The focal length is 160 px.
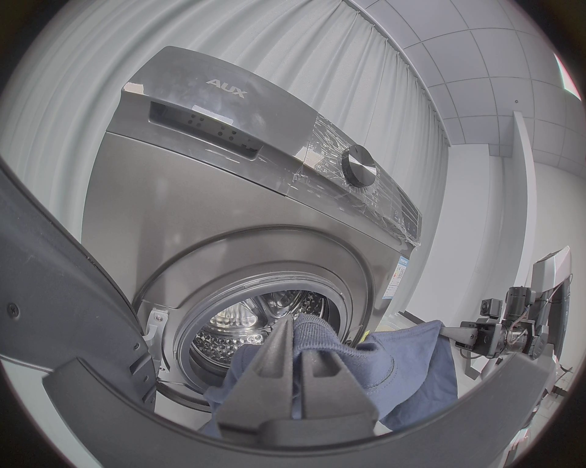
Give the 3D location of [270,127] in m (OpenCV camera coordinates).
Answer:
(-0.022, -0.107, 0.140)

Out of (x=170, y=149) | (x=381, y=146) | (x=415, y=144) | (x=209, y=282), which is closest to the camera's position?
(x=170, y=149)

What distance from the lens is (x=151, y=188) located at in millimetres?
114

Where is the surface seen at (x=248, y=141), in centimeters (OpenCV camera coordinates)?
(-4.3, -8.9, 13.6)

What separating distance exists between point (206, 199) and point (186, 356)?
0.728ft

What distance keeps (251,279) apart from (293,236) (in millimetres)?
73

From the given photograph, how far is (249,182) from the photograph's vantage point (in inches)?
5.96

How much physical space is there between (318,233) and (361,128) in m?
0.993

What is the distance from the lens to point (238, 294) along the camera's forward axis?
177mm

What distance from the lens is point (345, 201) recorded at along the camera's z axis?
0.672 ft

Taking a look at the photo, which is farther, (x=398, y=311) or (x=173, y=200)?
(x=398, y=311)

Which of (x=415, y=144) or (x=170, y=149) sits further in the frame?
(x=415, y=144)

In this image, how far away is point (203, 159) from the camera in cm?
12.8

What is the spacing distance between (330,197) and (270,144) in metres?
0.096

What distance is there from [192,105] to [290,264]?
0.208 metres

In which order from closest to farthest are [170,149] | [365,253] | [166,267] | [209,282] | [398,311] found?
[170,149]
[166,267]
[209,282]
[365,253]
[398,311]

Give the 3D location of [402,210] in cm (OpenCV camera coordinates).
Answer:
(21.8, -4.5, 27.6)

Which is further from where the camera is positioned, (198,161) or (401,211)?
(401,211)

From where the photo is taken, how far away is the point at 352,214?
21.6cm

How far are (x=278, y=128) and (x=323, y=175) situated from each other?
0.071 meters

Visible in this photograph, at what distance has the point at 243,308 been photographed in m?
0.509

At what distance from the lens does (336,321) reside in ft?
0.940

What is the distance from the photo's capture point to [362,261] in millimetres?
257
